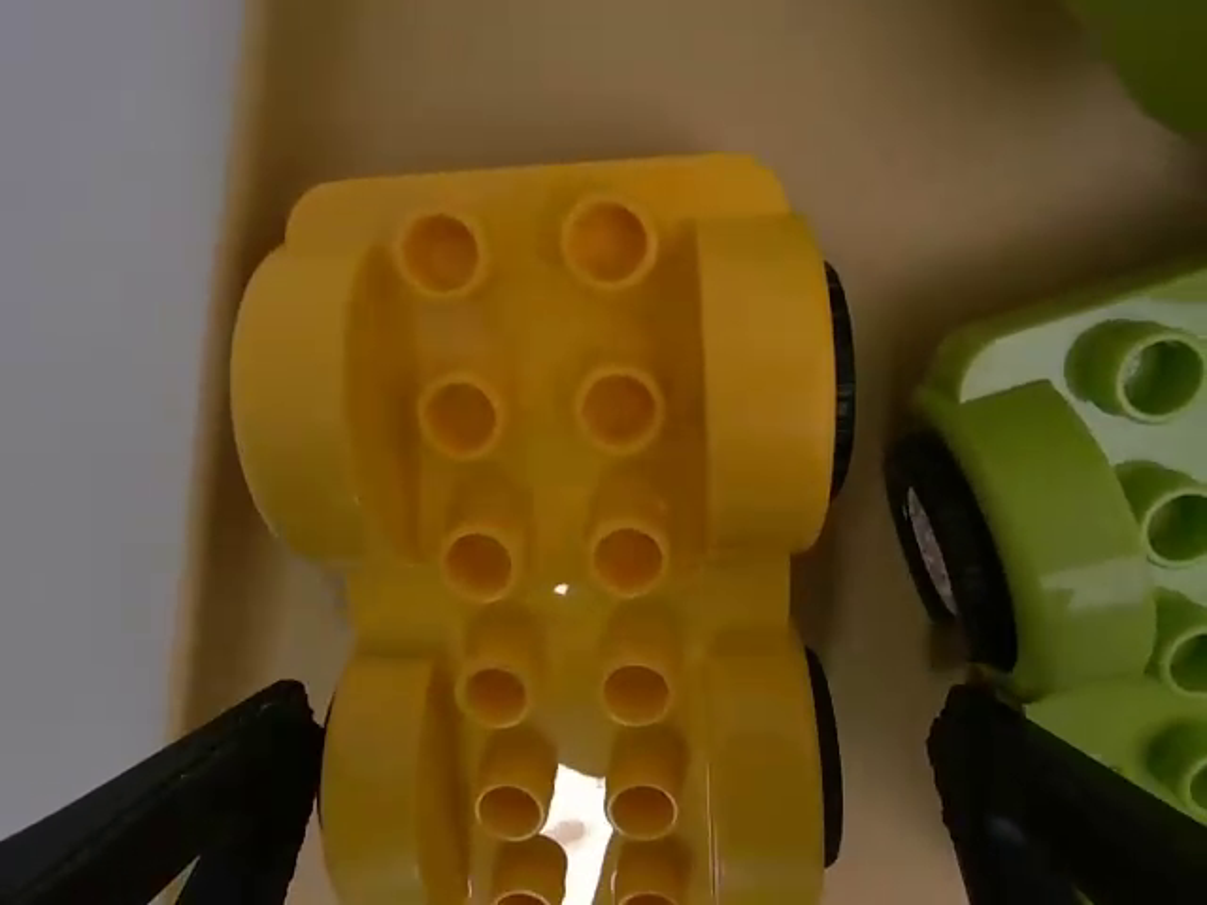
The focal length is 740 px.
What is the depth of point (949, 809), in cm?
9.1
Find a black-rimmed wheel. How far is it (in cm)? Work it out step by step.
Location: (953, 560)
Edge pixels: (907, 435), (992, 667)
Apparent size = √((992 - 907)² + (667 - 435)²) = 247 px
Physical size ≈ 2.8 cm
Distance from the camera = focal length × physical size / apparent size = 740 × 2.8 / 247 = 8.4 cm
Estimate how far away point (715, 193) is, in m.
0.072
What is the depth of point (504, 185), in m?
0.073
